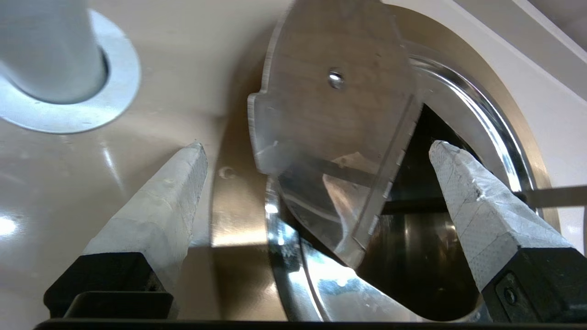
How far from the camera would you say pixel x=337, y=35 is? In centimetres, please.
14.2 centimetres
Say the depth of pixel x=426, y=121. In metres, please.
0.211 metres
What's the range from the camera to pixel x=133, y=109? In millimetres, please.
138 millimetres
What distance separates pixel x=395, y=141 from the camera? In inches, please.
7.2 inches
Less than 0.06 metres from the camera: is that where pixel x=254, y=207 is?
no
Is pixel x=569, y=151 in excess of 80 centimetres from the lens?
no
